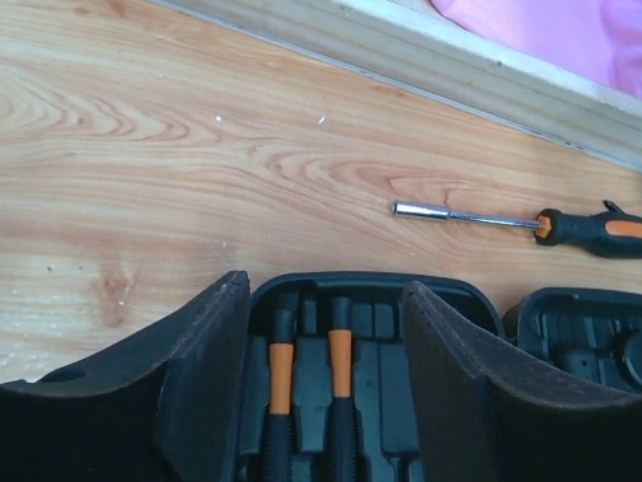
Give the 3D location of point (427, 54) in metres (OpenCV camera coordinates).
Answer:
(0.066, -0.116, 0.304)

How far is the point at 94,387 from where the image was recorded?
6.7cm

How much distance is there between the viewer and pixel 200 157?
11.11 inches

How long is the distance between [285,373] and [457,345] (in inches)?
5.97

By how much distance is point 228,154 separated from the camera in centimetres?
28.8

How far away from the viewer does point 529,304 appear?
0.273 m

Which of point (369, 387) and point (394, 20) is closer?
point (369, 387)

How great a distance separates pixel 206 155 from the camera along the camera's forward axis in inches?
11.16

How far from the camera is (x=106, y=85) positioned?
27.9cm

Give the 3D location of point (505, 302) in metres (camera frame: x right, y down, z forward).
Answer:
(0.115, 0.038, 0.309)

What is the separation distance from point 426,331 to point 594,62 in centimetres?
38.2

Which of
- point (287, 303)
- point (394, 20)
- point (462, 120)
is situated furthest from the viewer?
point (462, 120)

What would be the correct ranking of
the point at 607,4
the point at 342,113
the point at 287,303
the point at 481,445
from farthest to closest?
the point at 607,4 → the point at 342,113 → the point at 287,303 → the point at 481,445

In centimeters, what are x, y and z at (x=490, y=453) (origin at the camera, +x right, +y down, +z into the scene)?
(2.3, 2.9, 6.8)

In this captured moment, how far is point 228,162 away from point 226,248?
0.052 m

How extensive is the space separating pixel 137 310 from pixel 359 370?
0.113 m

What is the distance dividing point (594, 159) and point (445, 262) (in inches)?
6.49

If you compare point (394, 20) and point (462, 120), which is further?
point (462, 120)

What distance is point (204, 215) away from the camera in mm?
272

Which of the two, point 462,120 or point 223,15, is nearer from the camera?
point 223,15

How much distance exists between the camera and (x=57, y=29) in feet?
0.922

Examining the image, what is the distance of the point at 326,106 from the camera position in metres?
0.317

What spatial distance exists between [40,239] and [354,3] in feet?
0.694
